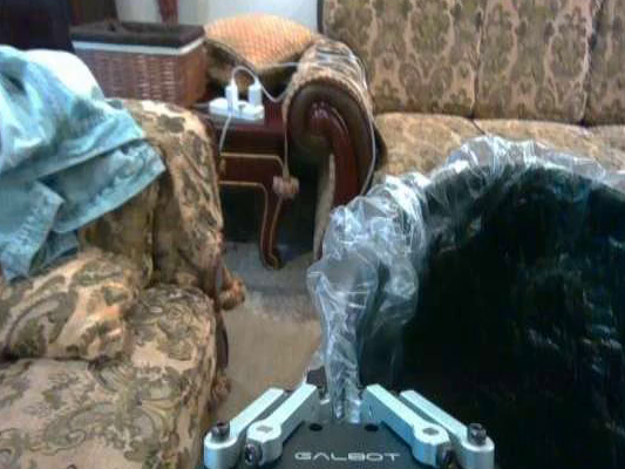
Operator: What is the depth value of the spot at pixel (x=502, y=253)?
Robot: 9.8 in
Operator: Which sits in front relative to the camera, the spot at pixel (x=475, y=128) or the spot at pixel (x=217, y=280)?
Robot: the spot at pixel (x=217, y=280)
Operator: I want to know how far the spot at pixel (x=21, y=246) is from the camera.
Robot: 27.4 in
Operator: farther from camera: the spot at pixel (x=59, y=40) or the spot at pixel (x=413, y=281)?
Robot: the spot at pixel (x=59, y=40)
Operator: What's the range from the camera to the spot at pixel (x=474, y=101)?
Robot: 73.7 in
